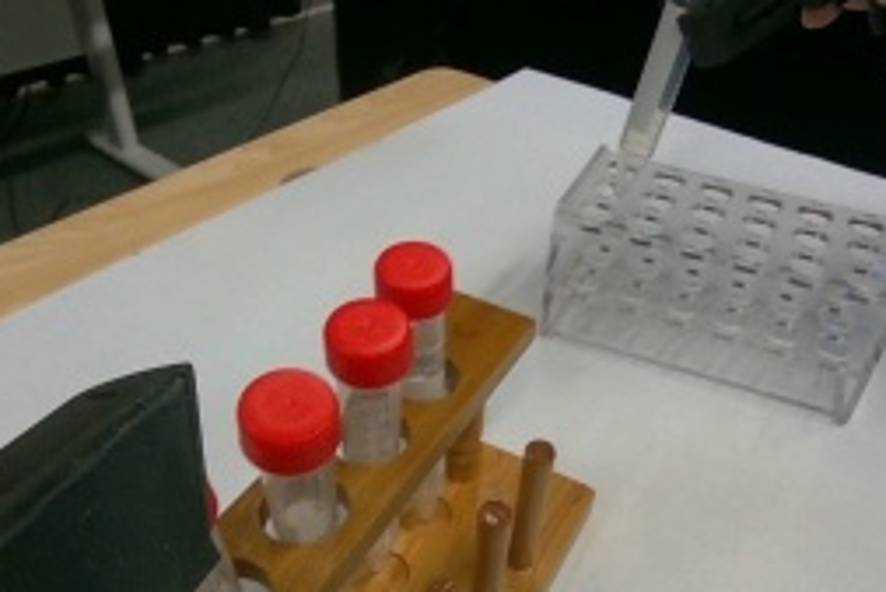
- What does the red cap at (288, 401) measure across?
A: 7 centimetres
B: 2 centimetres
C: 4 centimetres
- B: 2 centimetres
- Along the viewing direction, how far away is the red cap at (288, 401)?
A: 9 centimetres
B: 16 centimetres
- B: 16 centimetres
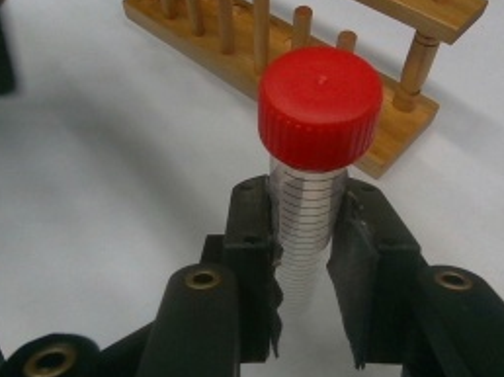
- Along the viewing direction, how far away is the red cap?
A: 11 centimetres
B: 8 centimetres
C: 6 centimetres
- C: 6 centimetres
